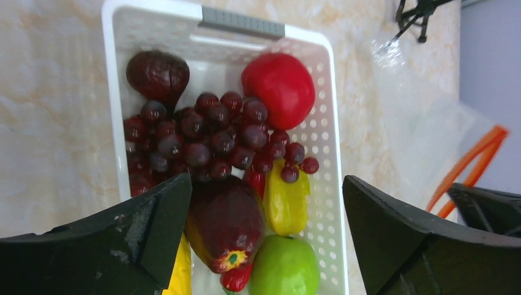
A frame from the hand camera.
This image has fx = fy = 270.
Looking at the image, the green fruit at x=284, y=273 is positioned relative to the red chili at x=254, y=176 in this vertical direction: down.
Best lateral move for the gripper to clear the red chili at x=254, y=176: right.
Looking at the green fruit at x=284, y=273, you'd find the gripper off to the left in this shot.
